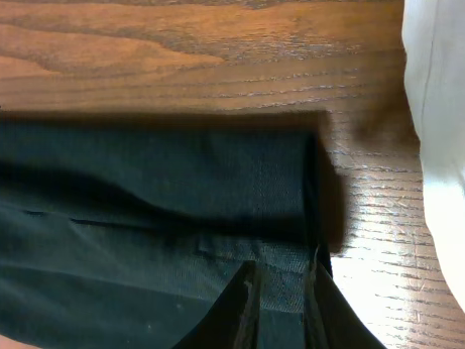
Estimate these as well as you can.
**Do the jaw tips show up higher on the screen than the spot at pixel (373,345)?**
Yes.

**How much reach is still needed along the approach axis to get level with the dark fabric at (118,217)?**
Close to 7.3 centimeters.

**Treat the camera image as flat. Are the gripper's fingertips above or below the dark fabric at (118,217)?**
The gripper's fingertips appear below the dark fabric at (118,217) in the camera image.

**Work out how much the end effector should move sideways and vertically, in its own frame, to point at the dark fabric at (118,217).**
It's 8.7 centimeters left and 2.5 centimeters down in the gripper's frame.

